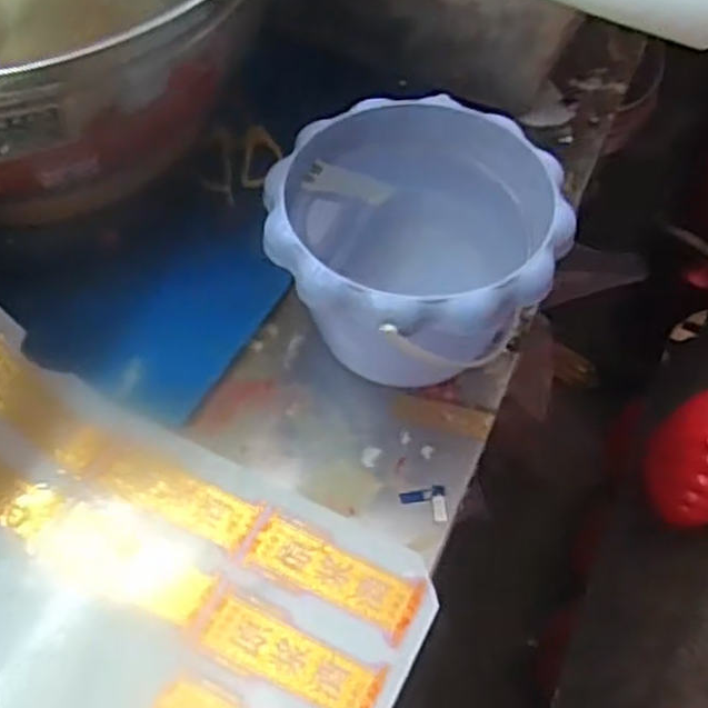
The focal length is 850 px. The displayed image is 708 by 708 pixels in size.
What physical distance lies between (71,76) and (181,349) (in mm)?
178

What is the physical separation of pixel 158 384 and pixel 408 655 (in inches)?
8.42

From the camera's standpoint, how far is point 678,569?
82.1 centimetres

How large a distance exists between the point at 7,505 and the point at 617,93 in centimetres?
53.6

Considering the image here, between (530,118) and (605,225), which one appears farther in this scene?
(605,225)

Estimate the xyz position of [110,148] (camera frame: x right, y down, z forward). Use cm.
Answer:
(-12.1, -10.2, 42.2)

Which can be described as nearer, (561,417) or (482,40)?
(482,40)

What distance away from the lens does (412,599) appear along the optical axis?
1.426 feet

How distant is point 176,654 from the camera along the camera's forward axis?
40.8 cm

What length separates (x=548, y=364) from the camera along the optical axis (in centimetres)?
90.4

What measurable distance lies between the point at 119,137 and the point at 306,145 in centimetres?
10.8

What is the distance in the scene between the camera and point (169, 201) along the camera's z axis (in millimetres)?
544

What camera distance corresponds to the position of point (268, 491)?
47.6 cm

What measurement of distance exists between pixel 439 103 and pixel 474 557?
569 mm

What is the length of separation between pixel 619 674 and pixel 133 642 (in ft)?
1.706

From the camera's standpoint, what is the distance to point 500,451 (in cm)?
92.6

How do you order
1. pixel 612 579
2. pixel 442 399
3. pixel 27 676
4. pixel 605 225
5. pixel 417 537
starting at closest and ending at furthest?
pixel 27 676 → pixel 417 537 → pixel 442 399 → pixel 612 579 → pixel 605 225

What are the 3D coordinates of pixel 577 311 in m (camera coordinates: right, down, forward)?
(0.326, -0.061, 1.258)

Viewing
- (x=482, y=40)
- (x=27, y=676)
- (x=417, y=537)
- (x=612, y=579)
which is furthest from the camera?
(x=612, y=579)

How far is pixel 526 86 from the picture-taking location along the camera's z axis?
0.632 m

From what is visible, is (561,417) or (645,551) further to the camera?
(561,417)

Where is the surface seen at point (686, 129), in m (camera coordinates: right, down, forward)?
(0.400, -0.270, 1.052)

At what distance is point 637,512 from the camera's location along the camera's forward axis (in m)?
0.857
